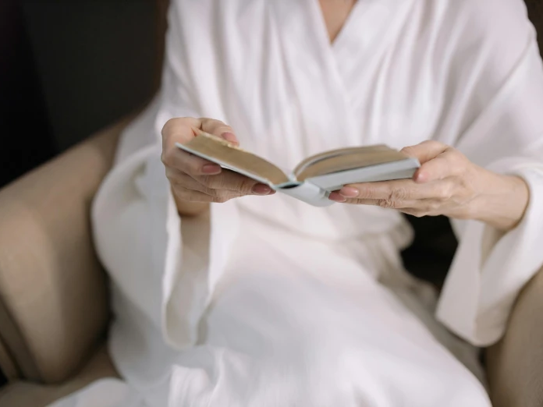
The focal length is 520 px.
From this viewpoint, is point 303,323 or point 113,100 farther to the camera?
point 113,100

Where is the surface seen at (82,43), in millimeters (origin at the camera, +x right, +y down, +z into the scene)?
(-542, -460, 1509)

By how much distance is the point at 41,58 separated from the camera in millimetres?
1541

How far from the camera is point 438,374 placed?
0.72m

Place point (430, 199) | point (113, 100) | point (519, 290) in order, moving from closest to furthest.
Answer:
point (430, 199)
point (519, 290)
point (113, 100)

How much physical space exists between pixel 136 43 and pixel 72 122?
34cm

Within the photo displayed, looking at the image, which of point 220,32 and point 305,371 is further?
point 220,32

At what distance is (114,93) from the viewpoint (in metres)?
1.58

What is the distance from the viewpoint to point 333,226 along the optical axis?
91 cm

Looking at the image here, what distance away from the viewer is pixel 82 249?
890mm

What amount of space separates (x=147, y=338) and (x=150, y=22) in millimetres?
944

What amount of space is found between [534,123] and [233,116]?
1.60 feet

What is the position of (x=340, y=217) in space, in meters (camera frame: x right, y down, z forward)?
(0.12, 0.02, 0.91)

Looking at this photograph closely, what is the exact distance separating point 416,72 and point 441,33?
76 millimetres

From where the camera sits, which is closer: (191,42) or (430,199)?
(430,199)

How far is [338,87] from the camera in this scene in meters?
0.85

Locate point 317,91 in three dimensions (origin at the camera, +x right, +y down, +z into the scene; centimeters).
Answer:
(7, -18, 86)

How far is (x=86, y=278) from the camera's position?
35.6 inches

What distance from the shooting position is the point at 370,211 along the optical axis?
920 mm

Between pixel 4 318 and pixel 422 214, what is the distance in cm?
64

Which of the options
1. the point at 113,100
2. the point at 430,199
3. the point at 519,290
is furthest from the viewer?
the point at 113,100

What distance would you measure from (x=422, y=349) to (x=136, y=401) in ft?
1.39

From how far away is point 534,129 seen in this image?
83 centimetres
